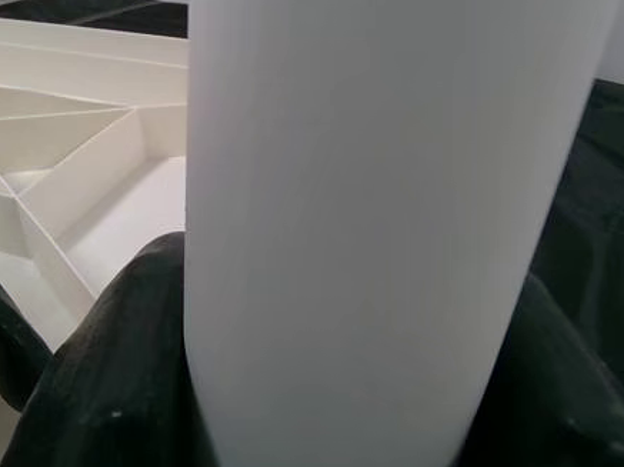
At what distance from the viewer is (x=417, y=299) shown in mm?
54

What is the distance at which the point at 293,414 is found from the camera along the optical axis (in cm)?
5.9

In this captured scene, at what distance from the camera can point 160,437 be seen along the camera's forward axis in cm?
5.4

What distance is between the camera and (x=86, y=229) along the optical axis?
0.963ft

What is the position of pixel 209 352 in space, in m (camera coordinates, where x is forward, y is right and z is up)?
(0.059, -0.011, -0.012)

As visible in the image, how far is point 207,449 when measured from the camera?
6.2cm

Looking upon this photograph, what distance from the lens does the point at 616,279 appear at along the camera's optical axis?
1.002 ft

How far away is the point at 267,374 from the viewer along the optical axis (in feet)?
0.19

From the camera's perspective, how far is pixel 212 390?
0.06m

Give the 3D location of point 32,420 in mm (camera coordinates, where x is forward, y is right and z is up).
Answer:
(56, -28, -19)

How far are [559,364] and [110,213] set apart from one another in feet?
0.92

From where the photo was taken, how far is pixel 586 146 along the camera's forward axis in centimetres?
43.7

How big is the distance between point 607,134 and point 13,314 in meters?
0.43

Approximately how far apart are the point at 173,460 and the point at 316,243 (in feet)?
0.09

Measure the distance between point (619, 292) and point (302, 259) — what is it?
0.29 m

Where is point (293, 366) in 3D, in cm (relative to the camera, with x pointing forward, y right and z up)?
(5.7, -0.2, -1.3)

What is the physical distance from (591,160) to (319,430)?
1.355 ft
